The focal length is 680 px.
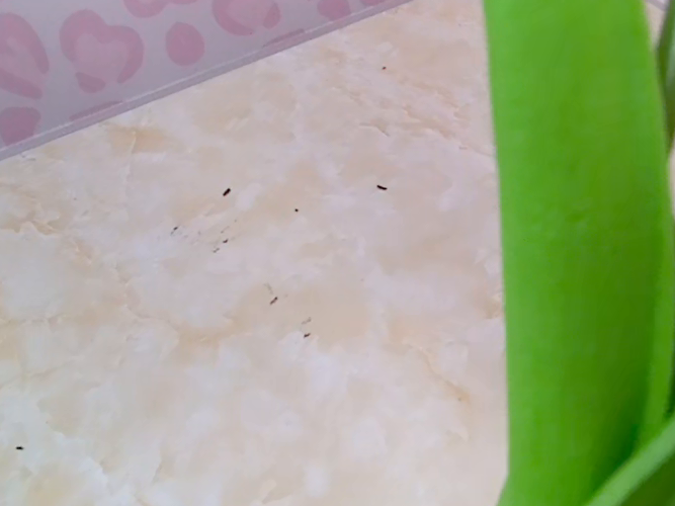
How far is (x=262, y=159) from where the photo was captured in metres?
0.52

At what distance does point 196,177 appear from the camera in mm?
515

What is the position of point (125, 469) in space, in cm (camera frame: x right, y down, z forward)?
(-10.1, 10.4, 36.9)

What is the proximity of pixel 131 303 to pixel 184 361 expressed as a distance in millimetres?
59

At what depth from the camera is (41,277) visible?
18.60 inches

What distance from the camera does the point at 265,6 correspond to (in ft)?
2.24

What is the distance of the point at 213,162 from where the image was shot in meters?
0.52

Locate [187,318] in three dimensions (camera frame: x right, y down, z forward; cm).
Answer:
(-8.2, 3.8, 43.0)

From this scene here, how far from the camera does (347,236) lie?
0.45 meters

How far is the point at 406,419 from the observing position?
1.165 feet

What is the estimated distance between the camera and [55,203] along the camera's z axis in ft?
1.70

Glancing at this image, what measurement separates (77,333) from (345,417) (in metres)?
0.17

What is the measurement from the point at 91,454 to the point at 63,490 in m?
0.02

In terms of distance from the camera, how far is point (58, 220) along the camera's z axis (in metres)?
0.51

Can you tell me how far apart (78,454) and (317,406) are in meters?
0.12

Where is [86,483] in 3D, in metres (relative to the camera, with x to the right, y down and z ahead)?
(-0.119, 0.109, 0.368)
